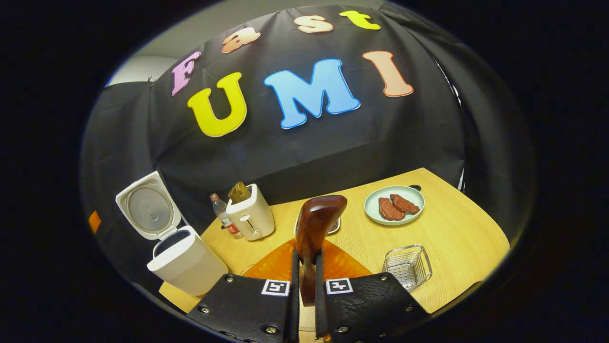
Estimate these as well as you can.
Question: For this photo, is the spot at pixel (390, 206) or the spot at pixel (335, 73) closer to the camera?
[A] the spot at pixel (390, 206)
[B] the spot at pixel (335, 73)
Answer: A

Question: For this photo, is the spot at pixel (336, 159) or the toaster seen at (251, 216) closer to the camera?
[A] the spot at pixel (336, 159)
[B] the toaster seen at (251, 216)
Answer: B

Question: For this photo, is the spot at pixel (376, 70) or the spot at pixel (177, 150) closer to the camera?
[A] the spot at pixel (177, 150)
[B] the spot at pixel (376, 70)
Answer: B

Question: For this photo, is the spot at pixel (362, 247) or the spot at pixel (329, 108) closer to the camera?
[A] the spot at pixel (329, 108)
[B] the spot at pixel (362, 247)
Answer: B

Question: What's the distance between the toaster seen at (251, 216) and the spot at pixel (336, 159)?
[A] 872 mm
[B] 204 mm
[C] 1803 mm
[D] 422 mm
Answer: D

